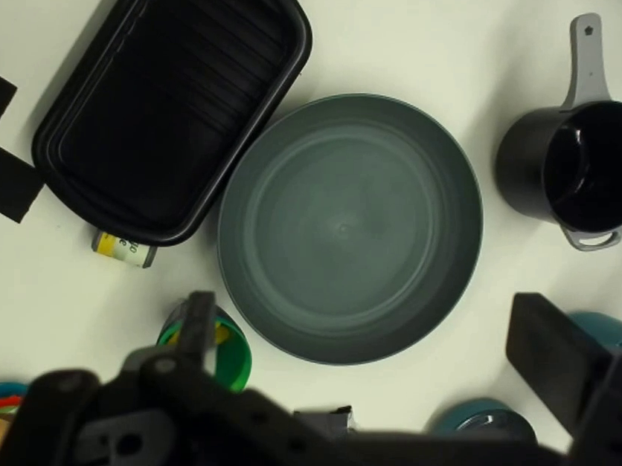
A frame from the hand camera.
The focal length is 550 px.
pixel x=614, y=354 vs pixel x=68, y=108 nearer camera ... Pixel x=614, y=354
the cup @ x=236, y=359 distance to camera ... 45.7 centimeters
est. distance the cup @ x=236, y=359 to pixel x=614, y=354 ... 36.3 centimeters
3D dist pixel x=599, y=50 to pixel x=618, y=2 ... 10.6 centimeters
